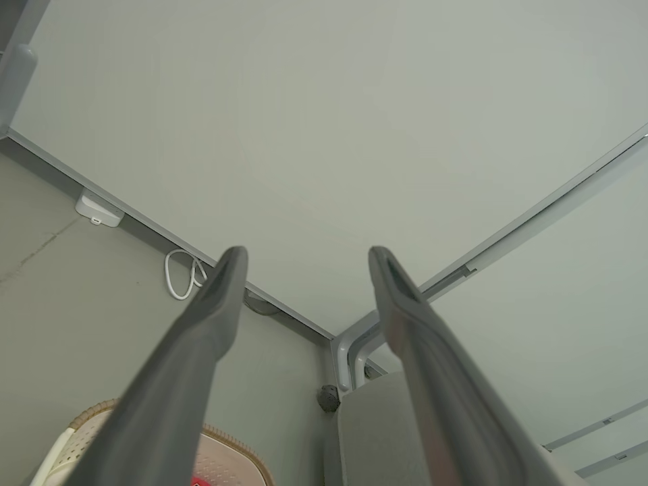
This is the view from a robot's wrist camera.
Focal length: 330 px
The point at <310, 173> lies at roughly 69.5cm from the camera.
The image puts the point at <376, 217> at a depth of 76.4cm.
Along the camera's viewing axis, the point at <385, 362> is 105.1cm out.
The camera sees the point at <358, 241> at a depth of 80.1cm.
